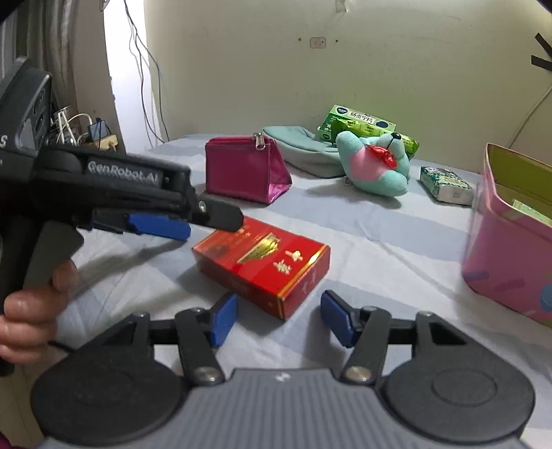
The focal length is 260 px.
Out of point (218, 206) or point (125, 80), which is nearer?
point (218, 206)

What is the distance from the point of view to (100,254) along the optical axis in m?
0.22

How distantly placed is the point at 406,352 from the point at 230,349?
0.10m

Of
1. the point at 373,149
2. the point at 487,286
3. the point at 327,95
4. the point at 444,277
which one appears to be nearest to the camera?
the point at 487,286

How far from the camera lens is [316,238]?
22.0 centimetres

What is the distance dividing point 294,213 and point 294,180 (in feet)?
0.28

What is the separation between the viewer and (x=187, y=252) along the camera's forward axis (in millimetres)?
217

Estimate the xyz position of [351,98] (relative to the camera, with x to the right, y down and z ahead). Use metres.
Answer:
(0.130, -0.265, 0.420)

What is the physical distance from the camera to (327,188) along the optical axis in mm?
300

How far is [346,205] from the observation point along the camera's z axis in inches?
10.38

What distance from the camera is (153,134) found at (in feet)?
2.24

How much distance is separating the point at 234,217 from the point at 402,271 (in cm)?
12.9

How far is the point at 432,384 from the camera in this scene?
0.05 m

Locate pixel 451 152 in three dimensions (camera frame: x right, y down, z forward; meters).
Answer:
(0.307, -0.158, 0.373)

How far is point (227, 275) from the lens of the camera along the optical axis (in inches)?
6.58

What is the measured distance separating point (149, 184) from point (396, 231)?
20.3cm

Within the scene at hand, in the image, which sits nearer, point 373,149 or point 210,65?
point 373,149

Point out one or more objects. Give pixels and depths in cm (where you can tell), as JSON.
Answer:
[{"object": "red box", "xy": [260, 264], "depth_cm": 16.2}, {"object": "pink bin", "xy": [511, 248]}]
